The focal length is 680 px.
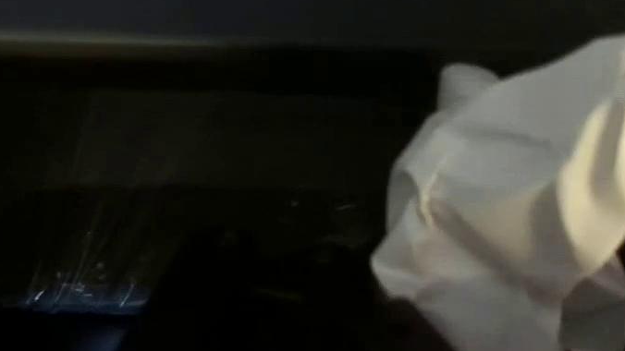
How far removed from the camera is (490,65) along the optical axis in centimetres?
12.5

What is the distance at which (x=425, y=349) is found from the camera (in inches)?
3.49

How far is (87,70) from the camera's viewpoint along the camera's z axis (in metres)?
0.130

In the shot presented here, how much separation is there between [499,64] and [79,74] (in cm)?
8.0

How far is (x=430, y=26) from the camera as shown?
0.124m

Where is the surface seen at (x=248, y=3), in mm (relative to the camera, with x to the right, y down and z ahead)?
(-12, -32, 126)

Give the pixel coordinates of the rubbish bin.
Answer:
(56,148)

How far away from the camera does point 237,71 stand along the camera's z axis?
0.421ft

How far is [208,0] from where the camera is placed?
0.126 m

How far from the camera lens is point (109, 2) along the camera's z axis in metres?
0.126

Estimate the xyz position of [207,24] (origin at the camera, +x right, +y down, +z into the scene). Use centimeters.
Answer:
(-1.9, -2.8, 12.4)

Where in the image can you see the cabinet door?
(305,14)

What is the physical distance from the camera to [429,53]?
123 mm
